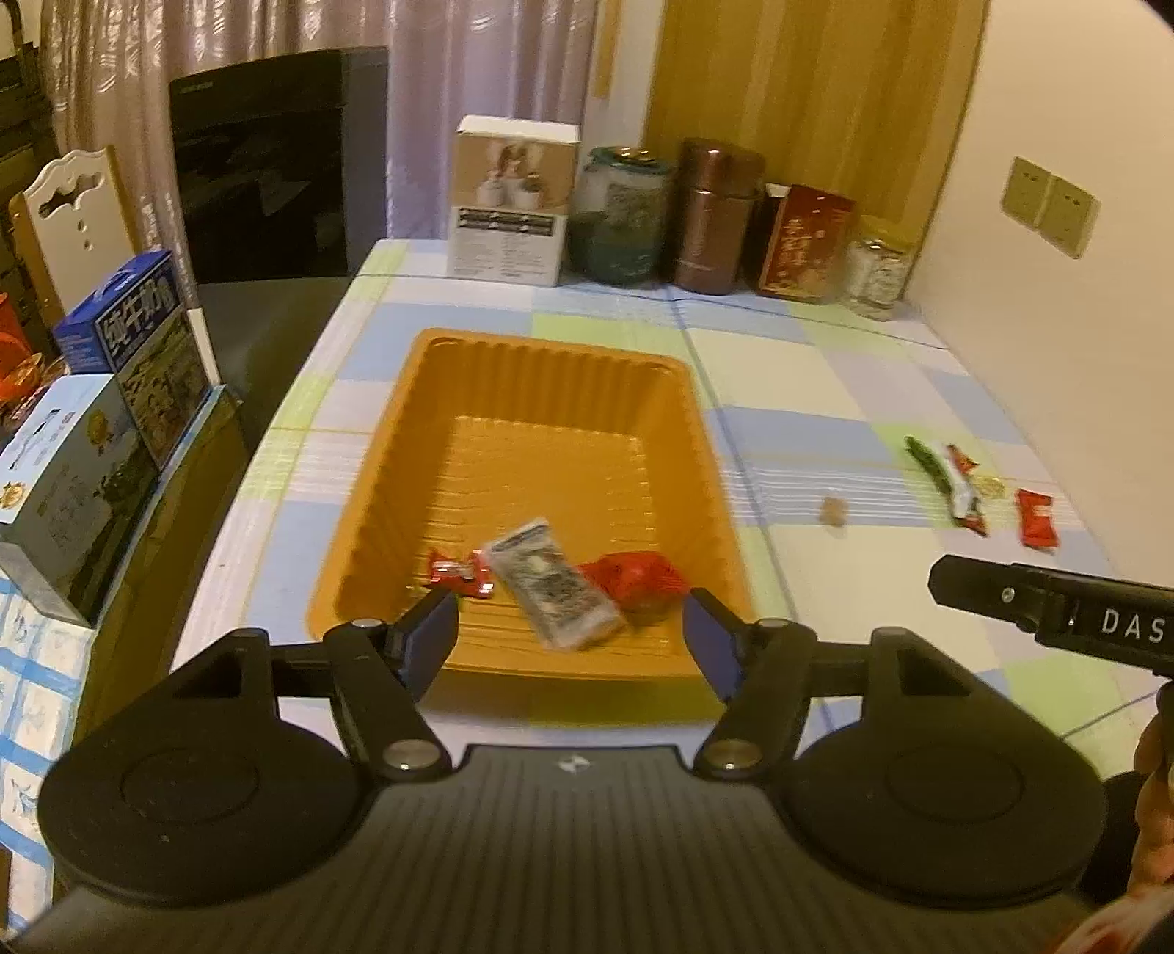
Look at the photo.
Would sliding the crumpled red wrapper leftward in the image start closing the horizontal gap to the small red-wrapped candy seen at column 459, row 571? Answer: yes
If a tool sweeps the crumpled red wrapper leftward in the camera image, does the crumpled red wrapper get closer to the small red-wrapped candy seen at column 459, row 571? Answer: yes
